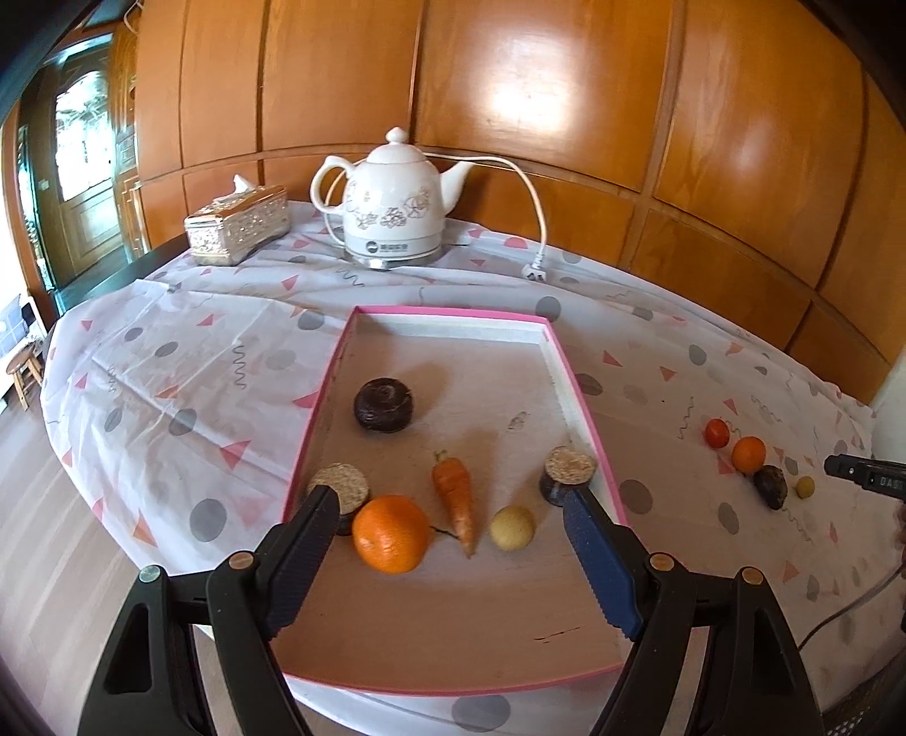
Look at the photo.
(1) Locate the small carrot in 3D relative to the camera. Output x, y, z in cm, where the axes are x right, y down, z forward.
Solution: [0.1, 5.0, 20.2]
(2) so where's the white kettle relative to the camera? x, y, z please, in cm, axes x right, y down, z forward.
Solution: [-6.7, -24.9, 39.5]
